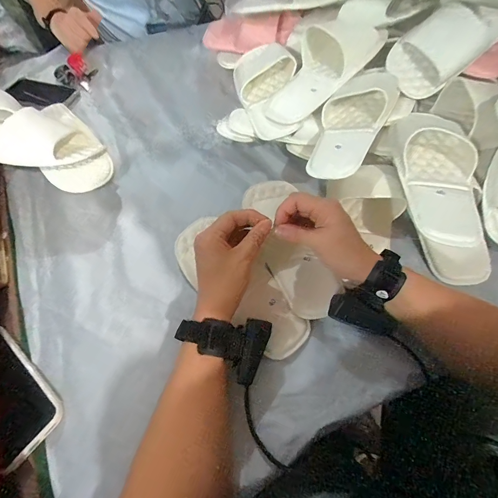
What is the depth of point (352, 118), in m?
0.459
